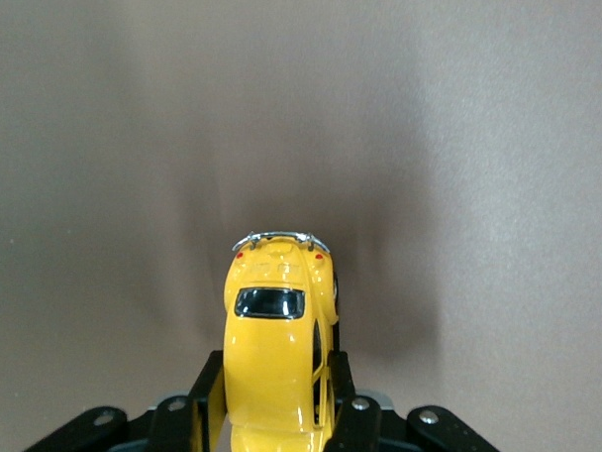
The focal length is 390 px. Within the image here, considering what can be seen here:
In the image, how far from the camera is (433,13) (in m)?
0.14

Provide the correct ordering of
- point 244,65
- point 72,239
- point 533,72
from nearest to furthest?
point 533,72 → point 244,65 → point 72,239

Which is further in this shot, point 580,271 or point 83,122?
point 83,122

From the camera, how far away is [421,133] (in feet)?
0.49

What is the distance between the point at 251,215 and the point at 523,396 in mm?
135

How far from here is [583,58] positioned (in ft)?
0.44

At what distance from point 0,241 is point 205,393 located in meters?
0.15

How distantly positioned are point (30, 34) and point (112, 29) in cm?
4.3

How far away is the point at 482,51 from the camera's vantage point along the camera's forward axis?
0.14 metres

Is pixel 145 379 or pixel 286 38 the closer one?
pixel 286 38

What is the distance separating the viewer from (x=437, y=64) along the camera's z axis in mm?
144

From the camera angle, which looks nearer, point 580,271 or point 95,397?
point 580,271

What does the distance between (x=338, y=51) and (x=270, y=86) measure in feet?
0.10

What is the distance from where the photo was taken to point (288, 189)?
0.532 feet

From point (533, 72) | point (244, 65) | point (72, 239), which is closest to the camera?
point (533, 72)

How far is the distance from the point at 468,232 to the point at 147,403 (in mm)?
174

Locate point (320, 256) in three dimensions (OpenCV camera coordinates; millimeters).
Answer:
(7, 12, 150)

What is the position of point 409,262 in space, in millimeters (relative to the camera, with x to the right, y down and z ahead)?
(44, 15, 156)

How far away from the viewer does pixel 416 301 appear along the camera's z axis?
15.8 centimetres

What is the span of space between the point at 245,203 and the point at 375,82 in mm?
73

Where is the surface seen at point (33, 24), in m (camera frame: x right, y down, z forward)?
(-0.123, -0.093, 0.176)

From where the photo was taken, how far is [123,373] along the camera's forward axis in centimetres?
19.3

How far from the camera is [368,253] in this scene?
159 millimetres
